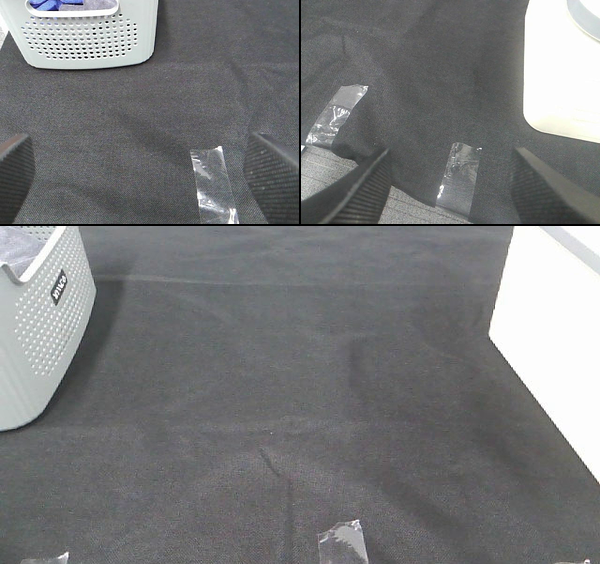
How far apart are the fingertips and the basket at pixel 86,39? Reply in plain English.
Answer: The gap from the gripper tips to the basket at pixel 86,39 is around 12.5 in.
